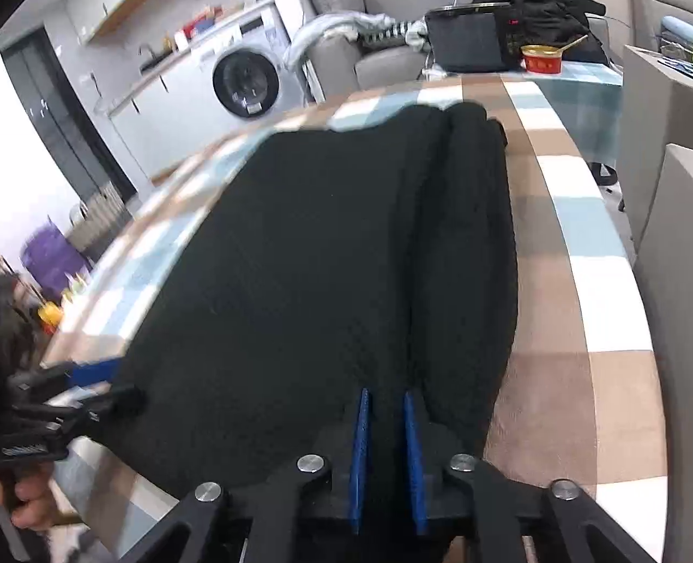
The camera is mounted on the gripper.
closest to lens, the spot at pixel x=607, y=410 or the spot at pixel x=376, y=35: The spot at pixel x=607, y=410
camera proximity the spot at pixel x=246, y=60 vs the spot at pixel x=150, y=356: The spot at pixel x=150, y=356
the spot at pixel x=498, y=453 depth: 117 mm
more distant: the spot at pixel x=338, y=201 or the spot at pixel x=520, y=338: The spot at pixel x=338, y=201
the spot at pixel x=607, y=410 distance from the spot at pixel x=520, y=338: 58 mm
